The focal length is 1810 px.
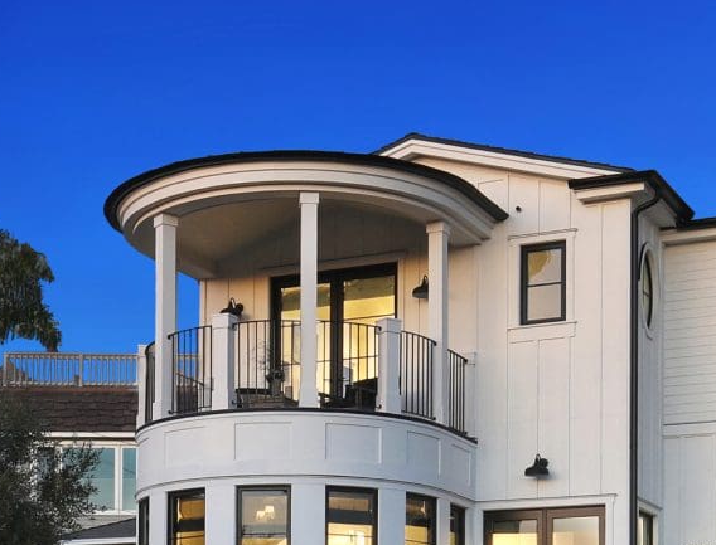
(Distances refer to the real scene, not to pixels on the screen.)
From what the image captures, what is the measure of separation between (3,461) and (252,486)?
3556mm

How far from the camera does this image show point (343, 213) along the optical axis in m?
23.4

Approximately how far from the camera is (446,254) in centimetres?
2230

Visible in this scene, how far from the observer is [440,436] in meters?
21.7

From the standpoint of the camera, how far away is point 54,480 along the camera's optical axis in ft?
61.4

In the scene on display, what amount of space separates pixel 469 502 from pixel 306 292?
3.54 meters

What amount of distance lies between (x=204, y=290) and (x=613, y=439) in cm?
629

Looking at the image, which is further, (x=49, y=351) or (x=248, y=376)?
(x=49, y=351)

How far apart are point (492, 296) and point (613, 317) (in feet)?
5.56

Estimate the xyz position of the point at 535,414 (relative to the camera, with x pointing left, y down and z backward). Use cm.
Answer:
(-220, 177, -2239)

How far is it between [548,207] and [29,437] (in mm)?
7483

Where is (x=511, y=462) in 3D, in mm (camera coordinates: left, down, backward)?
(-1911, 2375, -22434)

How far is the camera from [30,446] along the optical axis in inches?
739

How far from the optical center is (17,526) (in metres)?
18.0

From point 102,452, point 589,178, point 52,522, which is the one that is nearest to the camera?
point 52,522

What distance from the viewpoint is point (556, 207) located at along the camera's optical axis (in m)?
22.6

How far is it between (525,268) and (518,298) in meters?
0.40

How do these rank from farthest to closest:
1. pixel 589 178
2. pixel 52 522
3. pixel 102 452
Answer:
pixel 102 452, pixel 589 178, pixel 52 522

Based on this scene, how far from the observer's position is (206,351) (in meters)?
22.2

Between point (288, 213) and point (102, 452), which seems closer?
point (288, 213)

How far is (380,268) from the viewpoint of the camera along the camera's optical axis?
77.5 ft

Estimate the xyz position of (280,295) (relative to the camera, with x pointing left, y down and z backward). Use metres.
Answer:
(1.04, 0.31, -24.17)
